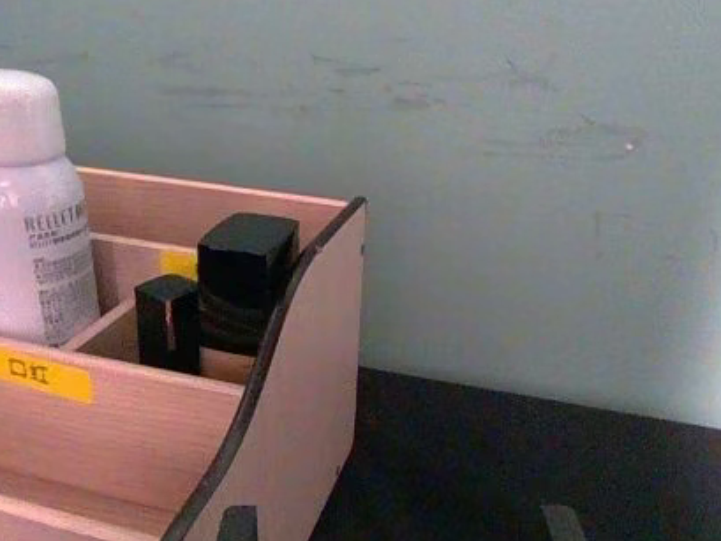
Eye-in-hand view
The range from the camera to the spot at (376, 210) is 41.8 centimeters.
Of the two, the spot at (103, 429) and the spot at (238, 50), the farther is the spot at (238, 50).
In the comparison between the spot at (53, 316) and the spot at (325, 194), the closer to the camera is the spot at (53, 316).
From the lens, the spot at (697, 46) is about 34.3 centimeters away.
